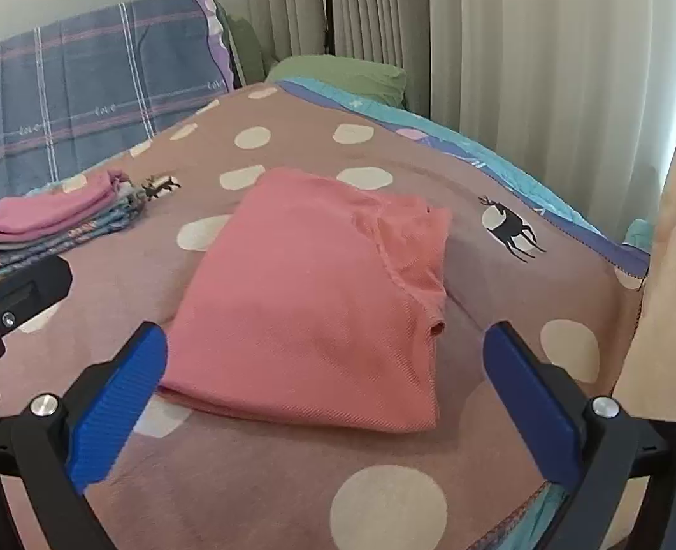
Query: How far is pixel x=309, y=298 from where the picture was taken, in meters?
Result: 0.264 meters
Query: How far is pixel x=196, y=513 from where the picture was taken, in meters?
Result: 0.180 meters
Query: How far is pixel x=310, y=250 from where the picture was taken, in meters?
Result: 0.299 meters
Query: How far is pixel x=547, y=101 from where the picture was taken, in meters?
Result: 0.729 meters
Query: How far is pixel x=332, y=164 from where the picture was taken, in meters?
Result: 0.496 meters
Query: How far is pixel x=614, y=124 from where the picture was taken, in meters?
Result: 0.610 meters
Query: Estimate depth: pixel x=48, y=120. Report lengths in meters.
Result: 0.839 meters
Query: What's the straight distance from pixel x=196, y=513 over to pixel x=547, y=101, in meters?
Result: 0.933 meters
